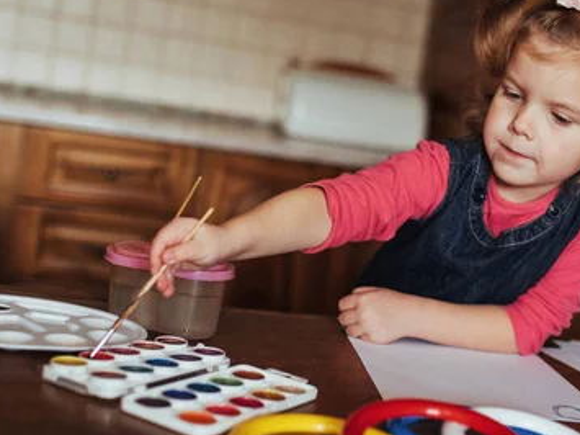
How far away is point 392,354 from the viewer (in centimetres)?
103

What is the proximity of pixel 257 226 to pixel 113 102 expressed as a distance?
6.28 feet

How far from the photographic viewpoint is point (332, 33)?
9.82 ft

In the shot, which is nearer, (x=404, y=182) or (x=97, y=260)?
(x=404, y=182)

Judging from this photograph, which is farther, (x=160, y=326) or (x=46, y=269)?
(x=46, y=269)

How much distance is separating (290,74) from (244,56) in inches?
8.6

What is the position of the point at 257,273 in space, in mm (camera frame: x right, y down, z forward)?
(-84, 146, 2544)

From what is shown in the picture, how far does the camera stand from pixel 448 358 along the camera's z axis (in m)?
1.05

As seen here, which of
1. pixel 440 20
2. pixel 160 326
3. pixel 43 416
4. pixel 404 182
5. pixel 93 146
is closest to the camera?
pixel 43 416

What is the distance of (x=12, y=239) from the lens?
2.39 meters

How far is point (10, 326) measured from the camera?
90cm

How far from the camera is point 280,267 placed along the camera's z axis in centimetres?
256

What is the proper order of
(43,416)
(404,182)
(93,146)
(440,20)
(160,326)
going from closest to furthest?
(43,416)
(160,326)
(404,182)
(93,146)
(440,20)

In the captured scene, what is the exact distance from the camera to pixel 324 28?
9.79 feet

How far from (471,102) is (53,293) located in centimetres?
77

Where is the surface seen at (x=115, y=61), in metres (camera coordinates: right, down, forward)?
(-0.50, -0.45, 2.84)

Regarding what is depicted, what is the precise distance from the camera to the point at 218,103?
293 cm

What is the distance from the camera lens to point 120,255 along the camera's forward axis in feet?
3.14

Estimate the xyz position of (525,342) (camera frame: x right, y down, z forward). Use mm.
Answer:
(276, 147, 1136)

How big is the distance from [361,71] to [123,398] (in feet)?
7.84

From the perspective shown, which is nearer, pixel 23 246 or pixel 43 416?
pixel 43 416

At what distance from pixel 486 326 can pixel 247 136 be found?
4.90ft

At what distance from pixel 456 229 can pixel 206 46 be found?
170 cm
